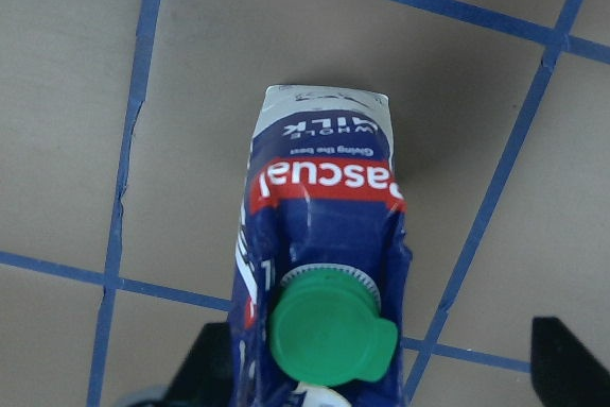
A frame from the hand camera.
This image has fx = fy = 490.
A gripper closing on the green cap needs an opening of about 0.034m.
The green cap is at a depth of 0.133m.
